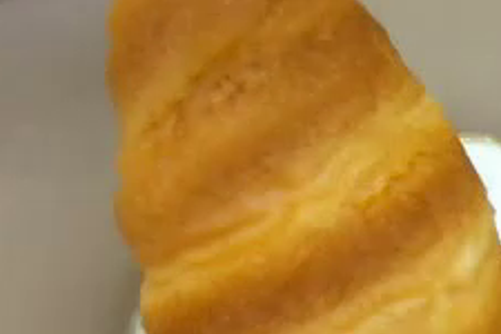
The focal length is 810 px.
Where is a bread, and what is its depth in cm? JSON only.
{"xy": [306, 214], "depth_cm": 10.1}
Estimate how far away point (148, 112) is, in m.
0.107
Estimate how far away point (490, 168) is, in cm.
27.2
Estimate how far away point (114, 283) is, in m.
0.279
